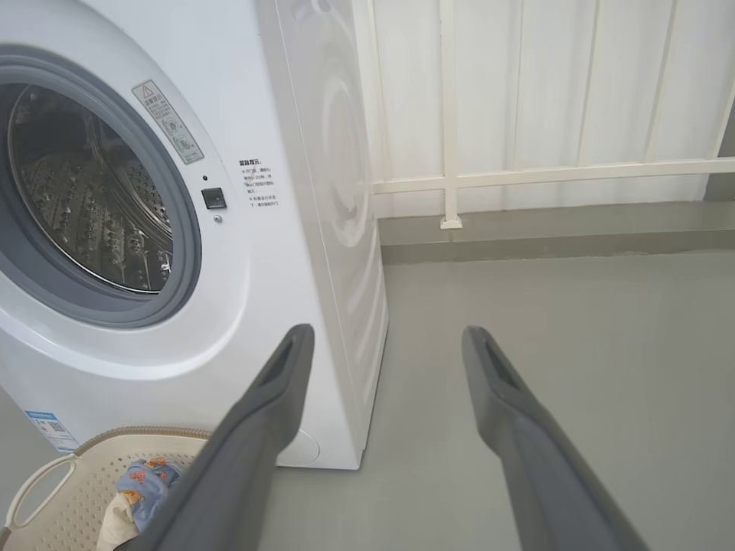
Input: Is the distance from the camera to the white railing at pixel x=576, y=169 smaller than the distance from the camera to pixel x=690, y=493? Yes or no?
Output: no
Input: From this vantage point, how far off is pixel x=309, y=79? Report lengths in centimeters. Just the number.
Output: 43.6
Input: Could you tell me how far apart pixel x=453, y=311 and the white railing at pixel x=576, y=169 really are? Report lengths in centimeters. Just the number.
Output: 65.3
Input: How far from the camera would you say pixel x=453, y=311 is? Report lengths in centimeters. Just the number.
Output: 99.4
Input: Tell me the distance between the camera and pixel x=452, y=122. Report lengths in centimeters. Just the number.
Output: 119.0
Input: How far back from the lens is pixel x=652, y=110? Report lengths in centimeters. Just the number.
Output: 110.1
Input: How far is pixel x=309, y=79 from pixel x=437, y=37? Report lengths in centimeters. Just the number.
Output: 88.7
Input: Which sits further from the lens, pixel x=178, y=139 or pixel x=437, y=37?
Output: pixel x=437, y=37
